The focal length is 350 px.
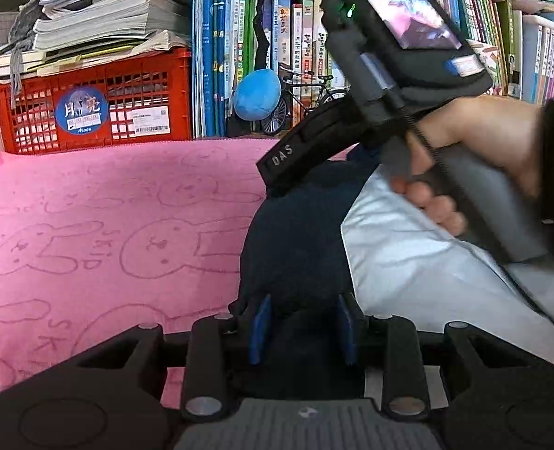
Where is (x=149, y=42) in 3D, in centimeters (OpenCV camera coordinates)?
(-16.0, -21.9, 36.2)

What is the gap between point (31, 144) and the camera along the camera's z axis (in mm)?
474

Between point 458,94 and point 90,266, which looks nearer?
point 458,94

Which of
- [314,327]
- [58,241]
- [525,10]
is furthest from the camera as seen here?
[525,10]

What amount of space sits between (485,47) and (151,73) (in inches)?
21.32

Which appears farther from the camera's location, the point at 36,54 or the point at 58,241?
the point at 36,54

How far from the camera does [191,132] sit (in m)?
0.50

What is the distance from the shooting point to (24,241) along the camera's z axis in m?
0.24

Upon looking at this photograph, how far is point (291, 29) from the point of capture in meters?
0.47

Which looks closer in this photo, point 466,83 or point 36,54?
point 466,83

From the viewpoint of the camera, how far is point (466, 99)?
0.15 metres

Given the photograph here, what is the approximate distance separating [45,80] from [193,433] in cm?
57.4

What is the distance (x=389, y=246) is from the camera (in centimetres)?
17.3

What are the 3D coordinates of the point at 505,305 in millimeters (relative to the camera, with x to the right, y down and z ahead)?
(106, 38, 134)

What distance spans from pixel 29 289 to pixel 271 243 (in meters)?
0.17

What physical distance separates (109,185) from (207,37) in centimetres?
26.1

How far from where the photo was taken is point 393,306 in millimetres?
148

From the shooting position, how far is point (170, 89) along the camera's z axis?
45.9 cm

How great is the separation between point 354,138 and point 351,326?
12.7 centimetres

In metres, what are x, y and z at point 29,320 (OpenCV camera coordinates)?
(-0.150, 0.057, 0.164)

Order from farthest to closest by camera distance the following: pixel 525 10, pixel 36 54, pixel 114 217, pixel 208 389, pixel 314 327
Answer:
pixel 525 10 > pixel 36 54 > pixel 114 217 > pixel 314 327 > pixel 208 389

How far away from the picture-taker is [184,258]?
225mm

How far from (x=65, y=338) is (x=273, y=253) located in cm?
12.4
